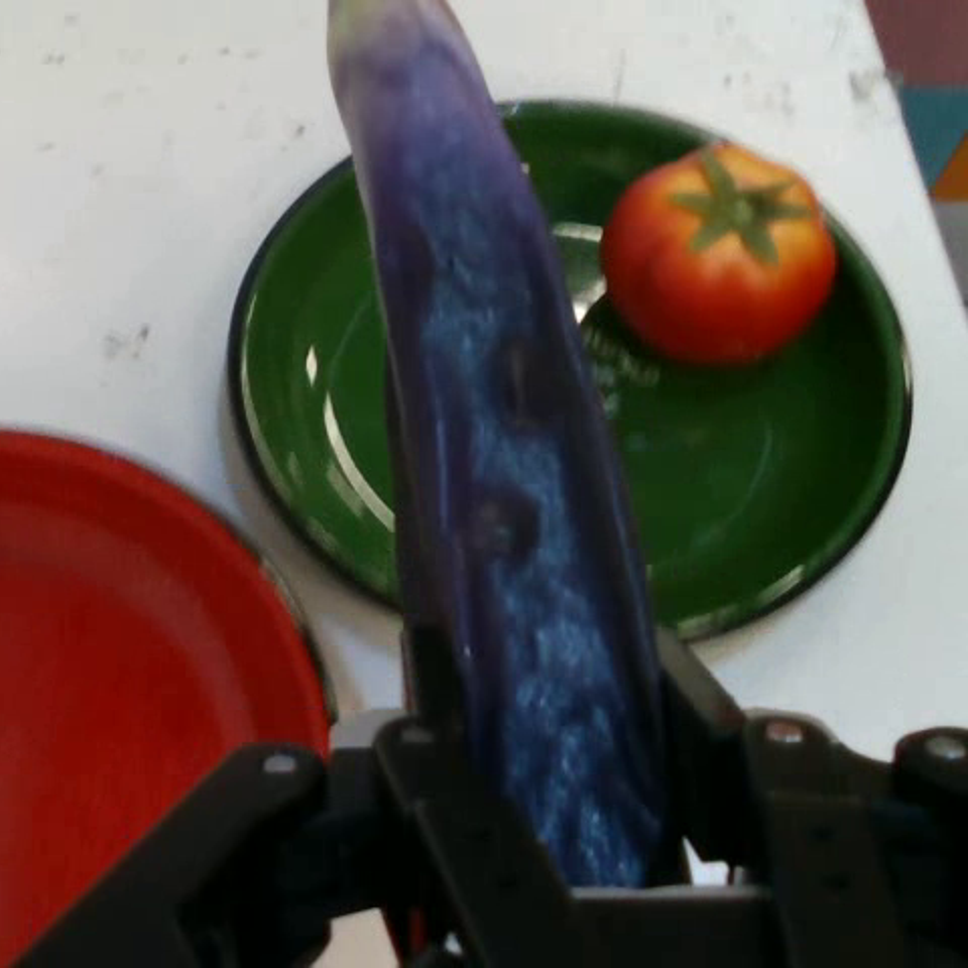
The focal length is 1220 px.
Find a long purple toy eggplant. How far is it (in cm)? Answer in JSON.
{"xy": [527, 569], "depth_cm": 16.3}
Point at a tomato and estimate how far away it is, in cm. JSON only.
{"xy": [718, 257], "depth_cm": 39.1}
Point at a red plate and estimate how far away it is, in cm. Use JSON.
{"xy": [83, 644], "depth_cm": 40.2}
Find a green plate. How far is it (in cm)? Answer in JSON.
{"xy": [763, 468], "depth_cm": 42.0}
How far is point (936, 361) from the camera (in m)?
0.441
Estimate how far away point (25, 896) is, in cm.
36.7
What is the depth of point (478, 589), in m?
0.163
